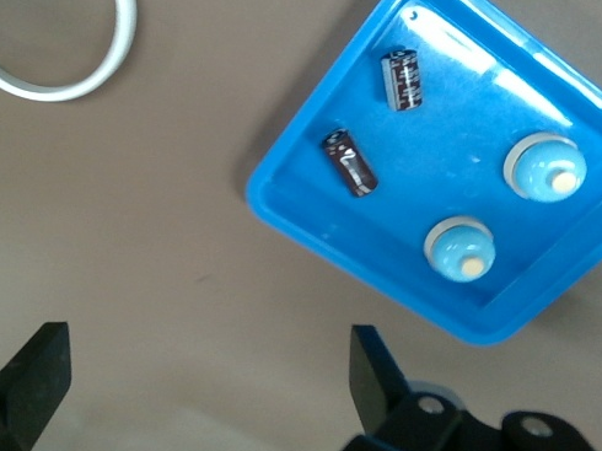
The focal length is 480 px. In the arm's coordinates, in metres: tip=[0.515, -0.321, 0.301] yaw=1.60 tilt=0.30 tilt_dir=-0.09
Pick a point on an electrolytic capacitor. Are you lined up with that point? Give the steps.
Electrolytic capacitor: at (340, 149)
Going straight down, the gripper lands at: (238, 114)
Offset right in the picture: about 0.092 m
Offset up in the picture: about -0.026 m
Picture right, in the arm's axes = (cos(yaw), sin(yaw)) = (cos(1.60), sin(1.60)) = (-0.029, 1.000)
Picture up, in the arm's axes = (-sin(yaw), cos(yaw)) = (-1.000, -0.029)
Move = offset right * picture right + offset up * picture up = 0.092 * (-0.029, 1.000) + (-0.026) * (-1.000, -0.029) = (0.023, 0.093) m
Target = tip + move = (0.515, -0.321) + (0.023, 0.093) = (0.538, -0.228) m
Length of the move = sqrt(0.023^2 + 0.093^2) = 0.096 m
Lined up (within 0.02 m)? 0.096 >= 0.02, so no
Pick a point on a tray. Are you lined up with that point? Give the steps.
Tray: at (496, 87)
Going straight down, the gripper lands at: (238, 114)
Offset right in the picture: about 0.234 m
Offset up in the picture: about 0.023 m
Picture right, in the arm's axes = (cos(yaw), sin(yaw)) = (cos(1.60), sin(1.60)) = (-0.029, 1.000)
Picture up, in the arm's axes = (-sin(yaw), cos(yaw)) = (-1.000, -0.029)
Move = offset right * picture right + offset up * picture up = 0.234 * (-0.029, 1.000) + 0.023 * (-1.000, -0.029) = (-0.030, 0.233) m
Target = tip + move = (0.515, -0.321) + (-0.030, 0.233) = (0.485, -0.088) m
Length of the move = sqrt((-0.030)^2 + 0.233^2) = 0.235 m
Lined up (within 0.02 m)? 0.235 >= 0.02, so no
